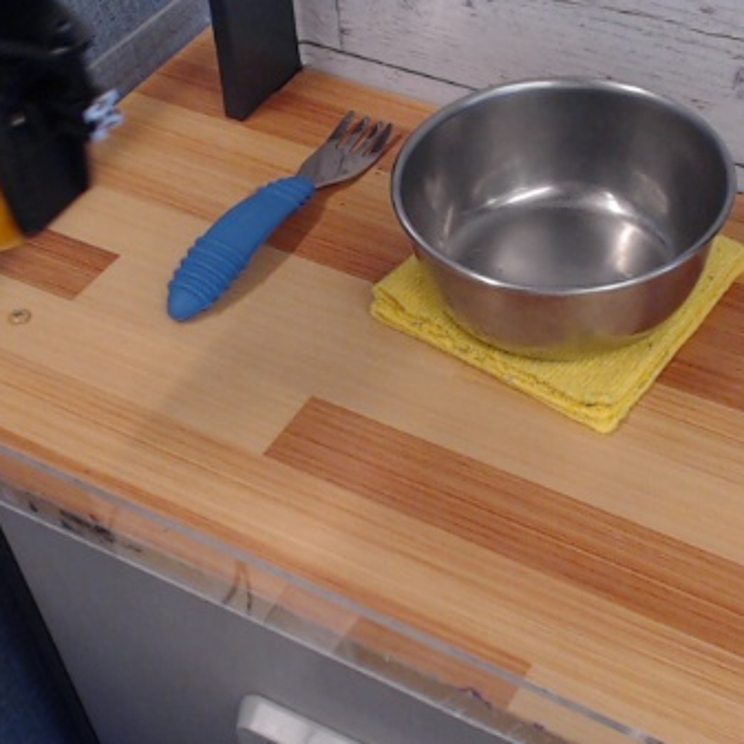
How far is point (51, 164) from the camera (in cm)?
36.9
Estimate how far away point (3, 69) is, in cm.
33.6
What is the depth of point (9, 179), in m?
0.354
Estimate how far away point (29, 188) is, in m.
0.355
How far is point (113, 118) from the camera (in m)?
0.344
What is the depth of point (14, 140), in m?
0.341
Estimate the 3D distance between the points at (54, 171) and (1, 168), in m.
0.020
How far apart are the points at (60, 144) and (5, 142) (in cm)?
2.8
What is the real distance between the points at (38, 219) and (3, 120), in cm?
3.6
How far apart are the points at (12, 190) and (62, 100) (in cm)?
3.6
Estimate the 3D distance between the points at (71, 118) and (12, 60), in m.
0.021
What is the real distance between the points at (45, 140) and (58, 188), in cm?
2.6
